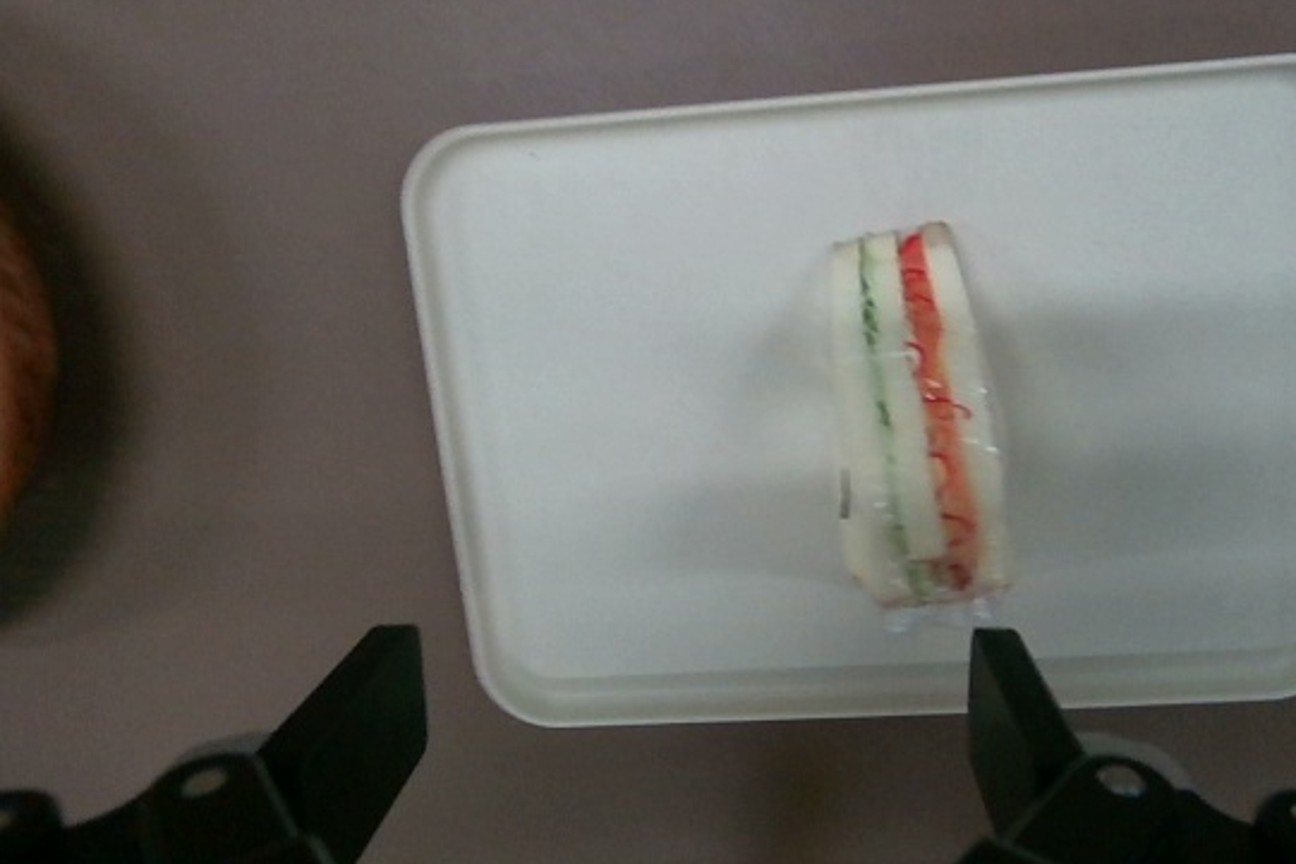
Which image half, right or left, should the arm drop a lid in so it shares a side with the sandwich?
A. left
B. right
B
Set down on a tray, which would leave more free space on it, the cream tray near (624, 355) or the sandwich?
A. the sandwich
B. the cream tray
A
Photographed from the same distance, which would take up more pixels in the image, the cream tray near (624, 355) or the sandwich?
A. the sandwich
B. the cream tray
B
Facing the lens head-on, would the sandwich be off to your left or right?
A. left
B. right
A
